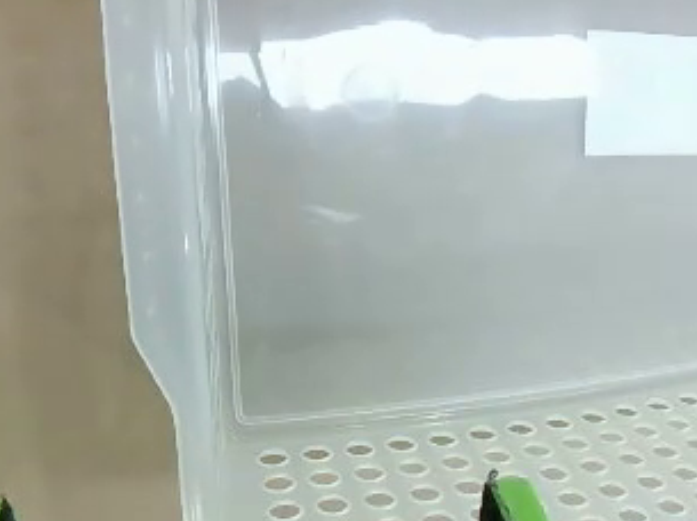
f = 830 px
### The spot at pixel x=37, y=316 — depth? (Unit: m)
About 0.213 meters.

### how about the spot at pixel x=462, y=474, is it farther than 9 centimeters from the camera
Yes.

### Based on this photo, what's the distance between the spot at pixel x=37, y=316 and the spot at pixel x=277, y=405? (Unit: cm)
About 7.5 centimeters.

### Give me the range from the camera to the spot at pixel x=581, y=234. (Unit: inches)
About 10.3 inches.

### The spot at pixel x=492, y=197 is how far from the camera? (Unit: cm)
About 24.8 centimeters.

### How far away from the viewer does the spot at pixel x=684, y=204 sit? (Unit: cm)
About 27.4 centimeters.

